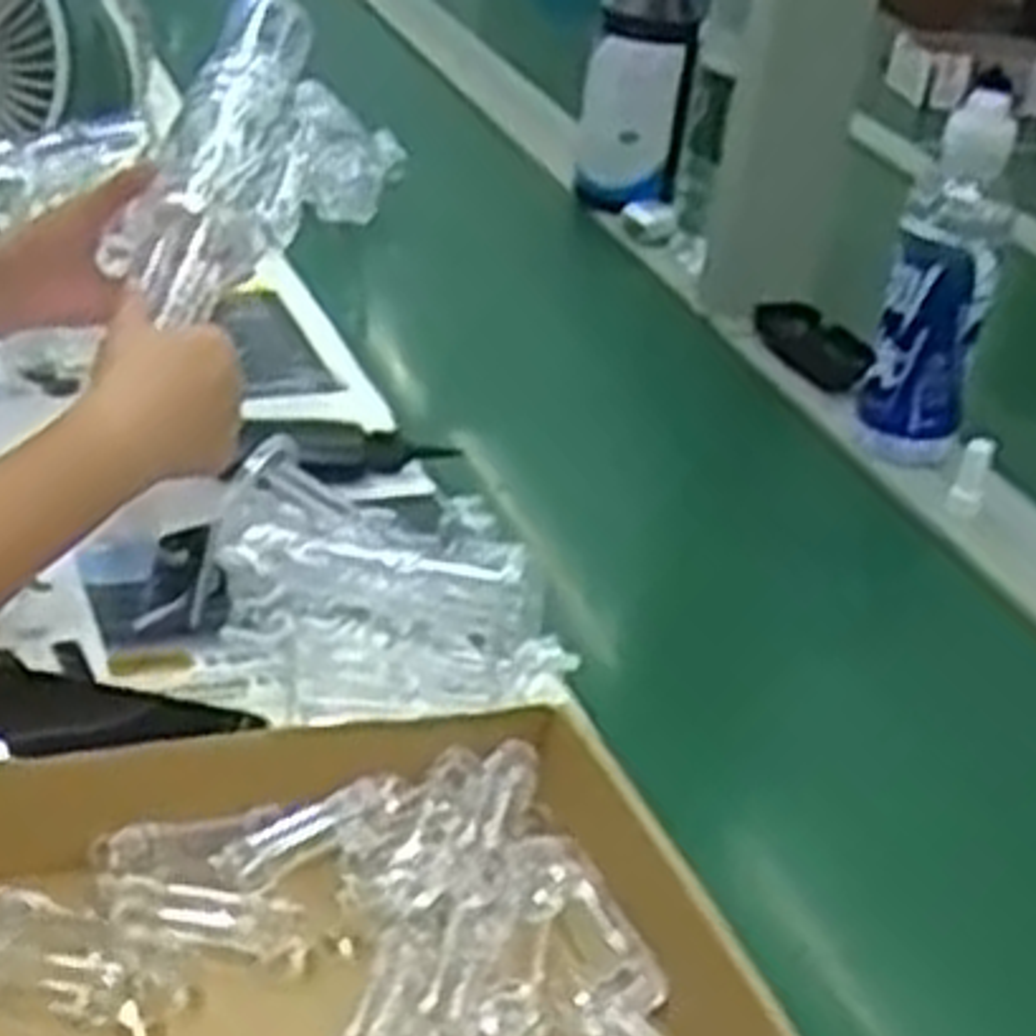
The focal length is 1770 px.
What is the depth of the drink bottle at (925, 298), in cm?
112.2
